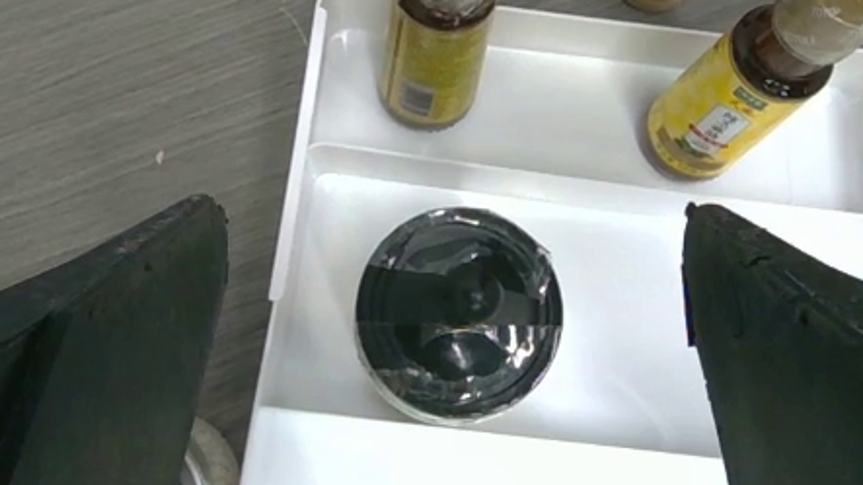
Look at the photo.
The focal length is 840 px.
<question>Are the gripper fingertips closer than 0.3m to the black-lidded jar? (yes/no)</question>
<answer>yes</answer>
